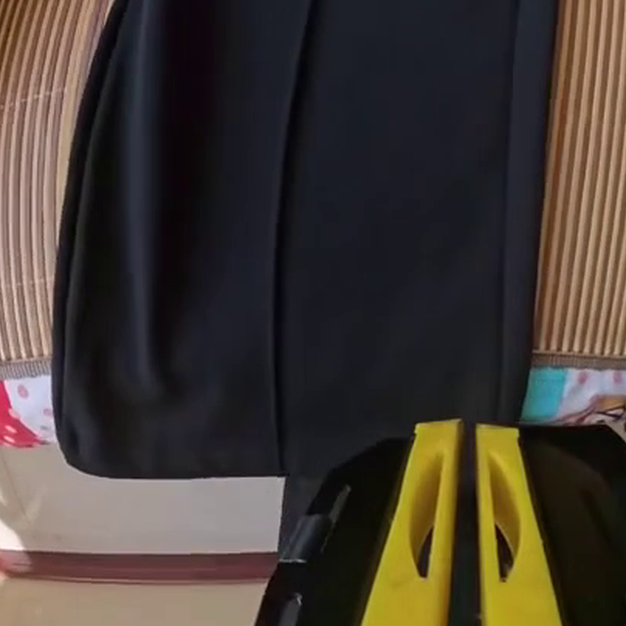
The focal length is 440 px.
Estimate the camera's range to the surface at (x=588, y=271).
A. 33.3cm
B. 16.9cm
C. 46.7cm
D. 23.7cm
D
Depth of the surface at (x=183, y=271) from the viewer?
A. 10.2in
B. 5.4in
A
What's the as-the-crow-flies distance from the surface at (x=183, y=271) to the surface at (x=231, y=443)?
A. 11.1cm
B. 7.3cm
A
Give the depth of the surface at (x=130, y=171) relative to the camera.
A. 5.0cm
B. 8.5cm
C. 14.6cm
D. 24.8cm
D
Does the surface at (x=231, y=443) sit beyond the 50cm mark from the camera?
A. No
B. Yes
A
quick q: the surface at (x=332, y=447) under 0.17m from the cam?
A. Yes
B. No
B
